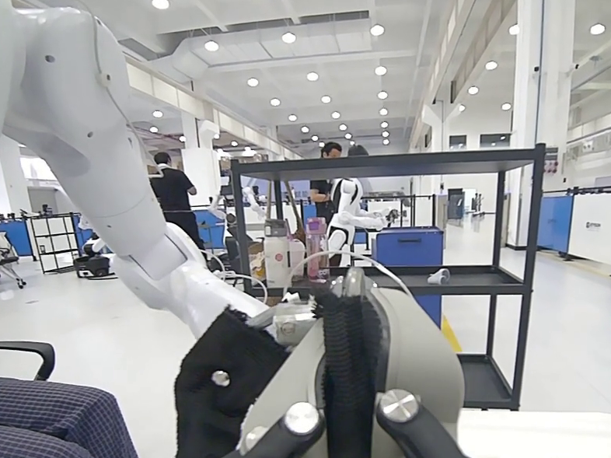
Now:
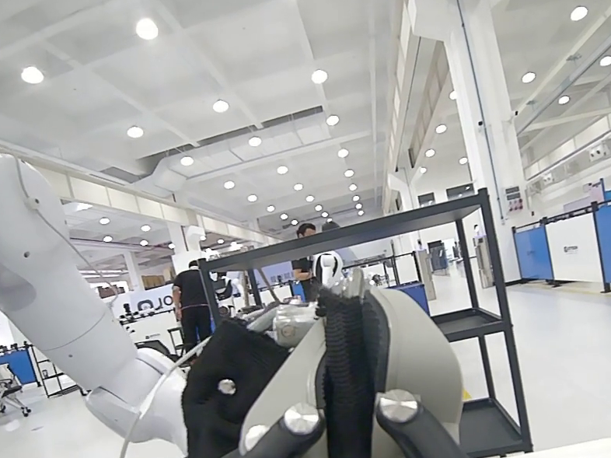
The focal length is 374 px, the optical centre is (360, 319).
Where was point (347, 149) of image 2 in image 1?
[386, 67]
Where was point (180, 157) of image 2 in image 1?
[205, 40]
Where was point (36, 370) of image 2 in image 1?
[33, 244]
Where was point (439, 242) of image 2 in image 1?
[460, 191]
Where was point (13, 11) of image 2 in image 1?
out of view
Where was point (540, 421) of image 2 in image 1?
[524, 384]
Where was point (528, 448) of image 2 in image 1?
[514, 407]
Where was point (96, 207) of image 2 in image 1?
hidden
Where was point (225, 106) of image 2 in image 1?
out of view
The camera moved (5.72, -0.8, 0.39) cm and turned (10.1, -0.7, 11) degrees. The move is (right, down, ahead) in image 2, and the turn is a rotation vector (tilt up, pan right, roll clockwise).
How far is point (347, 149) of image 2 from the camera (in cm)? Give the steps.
In image 1: (386, 67)
Lens distortion: too large to triangulate
Depth ≈ 643.7 cm
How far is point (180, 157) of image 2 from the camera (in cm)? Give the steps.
In image 1: (205, 40)
Lens distortion: too large to triangulate
Depth ≈ 606.1 cm
